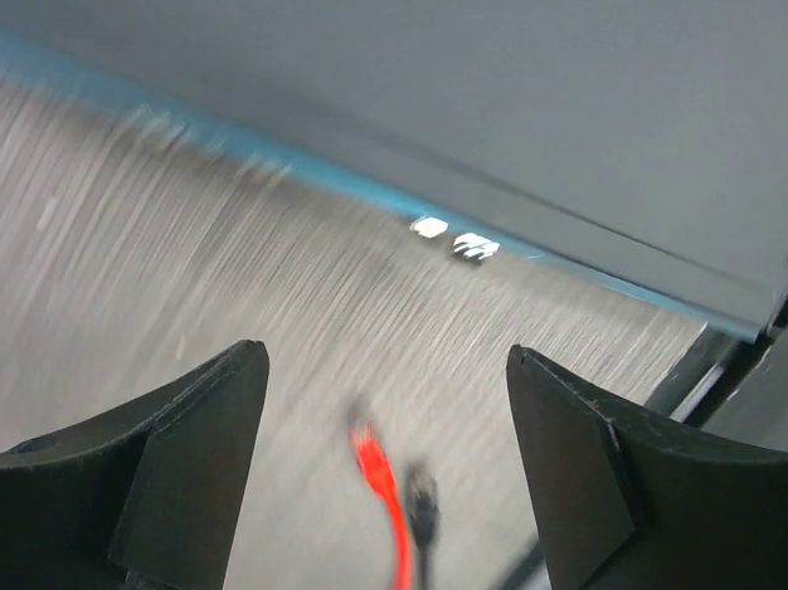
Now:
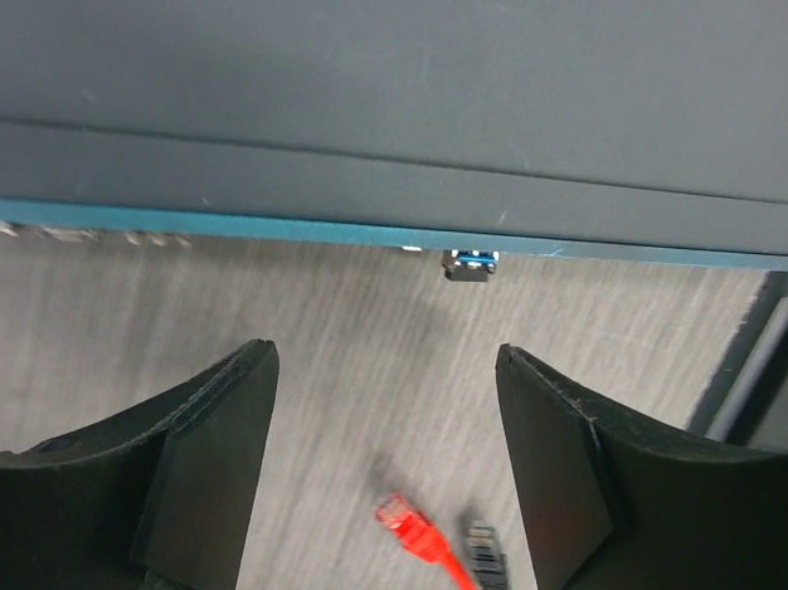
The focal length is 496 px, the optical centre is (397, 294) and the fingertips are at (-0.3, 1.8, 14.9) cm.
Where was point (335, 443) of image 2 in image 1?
[329, 375]
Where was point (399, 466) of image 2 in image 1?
[374, 410]
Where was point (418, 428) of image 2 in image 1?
[396, 382]
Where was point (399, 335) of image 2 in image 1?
[401, 301]
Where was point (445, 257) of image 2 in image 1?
[449, 242]
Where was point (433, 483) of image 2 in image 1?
[396, 432]
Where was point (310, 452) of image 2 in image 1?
[308, 377]
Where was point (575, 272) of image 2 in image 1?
[549, 290]
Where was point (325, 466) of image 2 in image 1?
[316, 391]
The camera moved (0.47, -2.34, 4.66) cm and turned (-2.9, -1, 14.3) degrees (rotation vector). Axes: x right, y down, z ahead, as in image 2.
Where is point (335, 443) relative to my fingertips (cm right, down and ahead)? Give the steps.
In image 1: (329, 375)
Lens distortion: small
Corrected for the turn = (329, 375) rotated by (2.9, 1, -14.3) degrees = (357, 363)
Disparity in y = 363 − 443 = -80 px
Pixels from centre = 363 − 294 = 69 px
Depth = (focal length × move down − pixels from centre × move ahead) ÷ disparity = (496 × (-2.34) − 69 × 4.66) ÷ (-80) = (-1160.64 − 321.54) ÷ (-80) = -1482.18 ÷ (-80) = 18.5 cm
Right of the camera = (x − centre x) × depth ÷ focal length = (335 − 397) × 18.5 ÷ 496 = -2.3 cm
Down from the camera = (y − centre y) × depth ÷ focal length = (443 − 294) × 18.5 ÷ 496 = 5.6 cm
Offset = (right, down, depth) − fingertips = (-2.3, 5.6, 18.5) − (-0.3, 1.8, 14.9) = (-2.0, 3.8, 3.6) cm
If I closed now, would that point be between the fingertips? no
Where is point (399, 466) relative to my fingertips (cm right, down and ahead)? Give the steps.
In image 1: (374, 410)
Lens distortion: small
Corrected for the turn = (374, 410) rotated by (2.9, 1, -14.3) degrees = (409, 385)
Disparity in y = 385 − 466 = -81 px
Pixels from centre = 385 − 294 = 91 px
Depth = (focal length × move down − pixels from centre × move ahead) ÷ disparity = (496 × (-2.34) − 91 × 4.66) ÷ (-81) = (-1160.64 − 424.06) ÷ (-81) = -1584.7 ÷ (-81) = 19.6 cm
Right of the camera = (x − centre x) × depth ÷ focal length = (399 − 397) × 19.6 ÷ 496 = 0.1 cm
Down from the camera = (y − centre y) × depth ÷ focal length = (466 − 294) × 19.6 ÷ 496 = 6.8 cm
Offset = (right, down, depth) − fingertips = (0.1, 6.8, 19.6) − (-0.3, 1.8, 14.9) = (0.4, 5.0, 4.7) cm
If I closed now, would that point be between the fingertips? no
